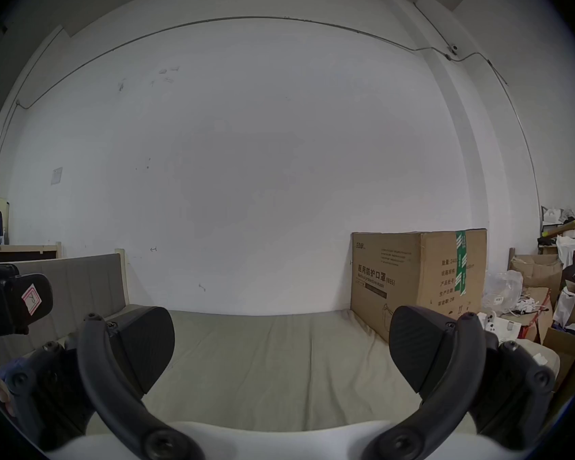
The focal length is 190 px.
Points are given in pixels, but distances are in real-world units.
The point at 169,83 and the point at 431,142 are 2215 mm apart.
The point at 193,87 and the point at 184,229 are 1066 mm apart.
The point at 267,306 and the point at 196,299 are 446 mm apart.
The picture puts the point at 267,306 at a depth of 1105 mm.
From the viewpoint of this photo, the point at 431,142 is 1215 mm away.
